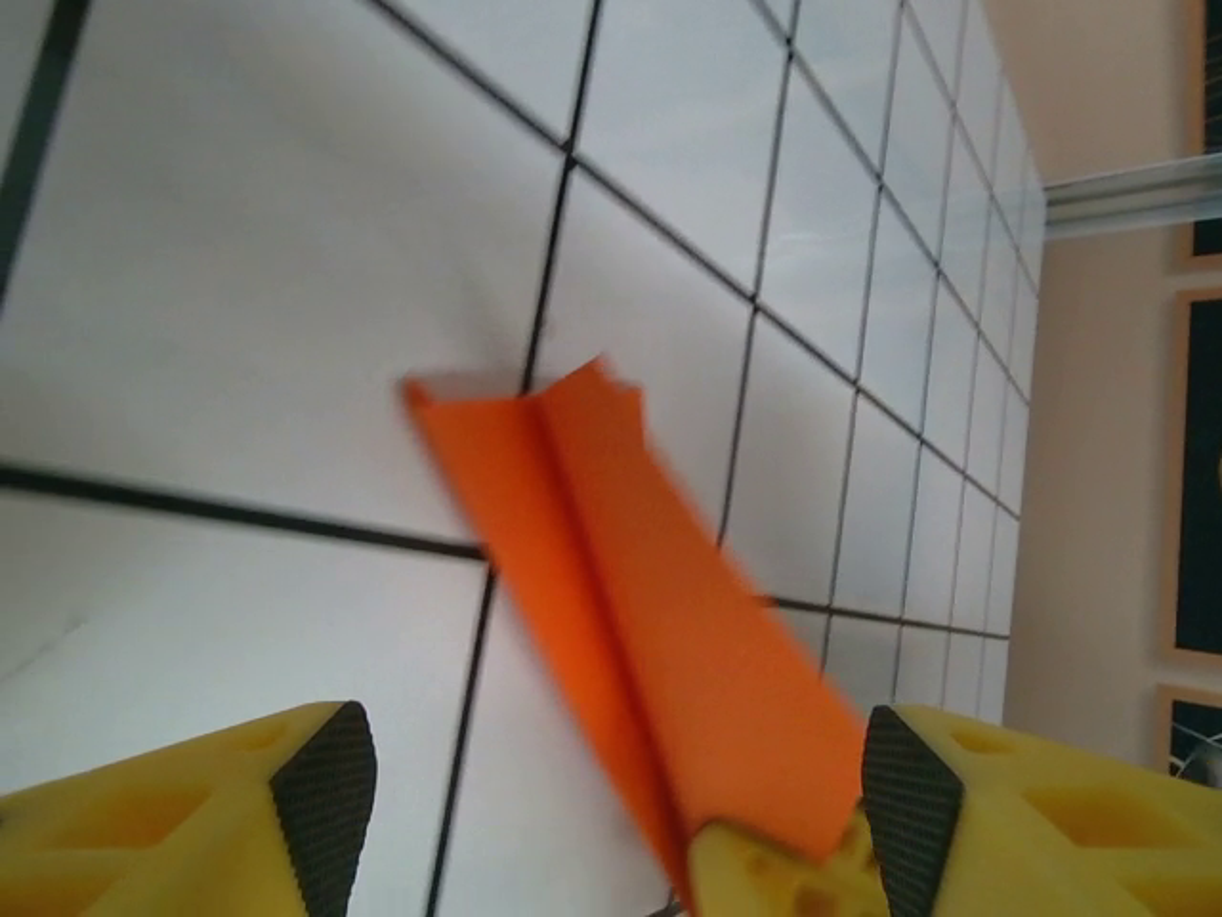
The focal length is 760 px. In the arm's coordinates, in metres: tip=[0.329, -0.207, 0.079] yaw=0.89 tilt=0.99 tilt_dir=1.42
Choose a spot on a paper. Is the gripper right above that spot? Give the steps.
Paper: pixel (611, 535)
Spot straight below the gripper: (305, 646)
Offset right in the picture ~ 0.061 m
Offset up in the picture ~ 0.016 m
Picture right, in the arm's axes = (cos(yaw), sin(yaw)) = (cos(0.89), sin(0.89)) = (0.629, 0.777)
Picture up, in the arm's axes = (-sin(yaw), cos(yaw)) = (-0.777, 0.629)
Move = offset right * picture right + offset up * picture up = 0.061 * (0.629, 0.777) + 0.016 * (-0.777, 0.629) = (0.026, 0.057) m
New position = tip + move = (0.329, -0.207) + (0.026, 0.057) = (0.355, -0.150) m
Length of the move = sqrt(0.026**2 + 0.057**2) = 0.063 m
Lined up (within 0.02 m)? 0.063 >= 0.02, so no
